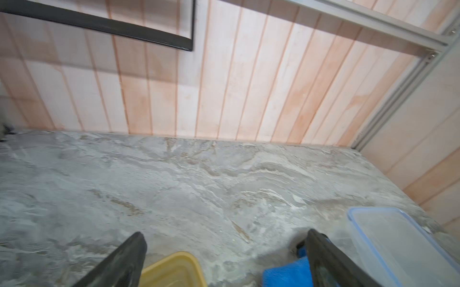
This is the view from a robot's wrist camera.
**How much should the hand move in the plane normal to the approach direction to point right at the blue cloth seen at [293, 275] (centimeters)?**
The sideways and vertical offset from the gripper's axis to the blue cloth seen at [293, 275] is 10.0 cm right and 17.9 cm down.

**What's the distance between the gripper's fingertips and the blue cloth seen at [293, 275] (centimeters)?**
Around 21.7 cm to the blue cloth seen at [293, 275].

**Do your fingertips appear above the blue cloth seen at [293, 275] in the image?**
Yes.

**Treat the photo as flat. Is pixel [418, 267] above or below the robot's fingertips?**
In the photo, pixel [418, 267] is below the robot's fingertips.

